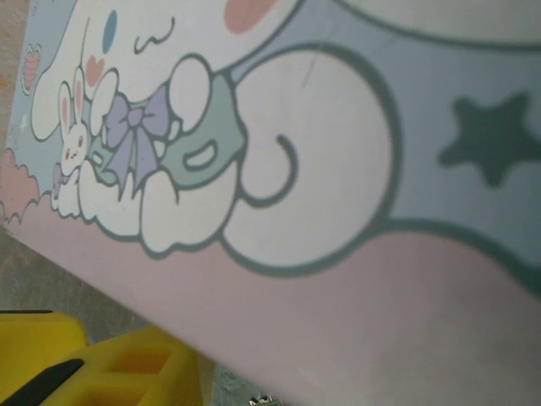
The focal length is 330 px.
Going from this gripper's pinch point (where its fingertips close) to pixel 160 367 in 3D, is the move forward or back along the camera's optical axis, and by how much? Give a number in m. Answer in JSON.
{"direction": "back", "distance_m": 0.029}

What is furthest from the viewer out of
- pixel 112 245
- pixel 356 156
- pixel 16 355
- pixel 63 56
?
pixel 16 355

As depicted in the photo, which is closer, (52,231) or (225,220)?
(225,220)

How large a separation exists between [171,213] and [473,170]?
0.110 ft

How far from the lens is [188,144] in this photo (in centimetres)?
4.2

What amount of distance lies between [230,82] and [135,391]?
0.179 ft

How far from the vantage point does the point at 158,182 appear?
4.5 centimetres

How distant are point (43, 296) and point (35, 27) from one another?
0.870 ft

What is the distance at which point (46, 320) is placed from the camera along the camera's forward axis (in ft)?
0.506

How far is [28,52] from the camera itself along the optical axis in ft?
0.336

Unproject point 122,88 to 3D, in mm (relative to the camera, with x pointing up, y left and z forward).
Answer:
(19, 26, 56)

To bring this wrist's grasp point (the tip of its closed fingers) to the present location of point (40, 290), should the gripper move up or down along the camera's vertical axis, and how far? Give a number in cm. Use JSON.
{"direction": "down", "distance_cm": 4.6}

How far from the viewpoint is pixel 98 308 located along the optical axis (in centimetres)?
21.6

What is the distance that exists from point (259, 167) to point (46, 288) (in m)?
0.328

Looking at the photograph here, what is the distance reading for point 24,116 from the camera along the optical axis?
95 mm

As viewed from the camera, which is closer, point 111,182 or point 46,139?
point 111,182

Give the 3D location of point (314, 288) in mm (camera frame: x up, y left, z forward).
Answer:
(-8, -4, 30)

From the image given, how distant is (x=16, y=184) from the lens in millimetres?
92

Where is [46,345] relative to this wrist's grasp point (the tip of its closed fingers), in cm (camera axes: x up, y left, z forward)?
(-3.1, 10.5, 5.7)

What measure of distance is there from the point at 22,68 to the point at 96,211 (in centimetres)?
8.3

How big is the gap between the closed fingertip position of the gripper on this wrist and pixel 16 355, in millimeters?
134

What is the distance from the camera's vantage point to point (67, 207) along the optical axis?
0.213 ft

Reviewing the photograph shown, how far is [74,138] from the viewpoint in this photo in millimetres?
67

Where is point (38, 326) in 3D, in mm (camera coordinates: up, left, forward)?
(-58, 108, 150)

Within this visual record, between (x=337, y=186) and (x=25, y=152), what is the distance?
0.096 metres

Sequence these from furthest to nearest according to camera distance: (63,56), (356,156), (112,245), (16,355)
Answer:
1. (16,355)
2. (63,56)
3. (112,245)
4. (356,156)
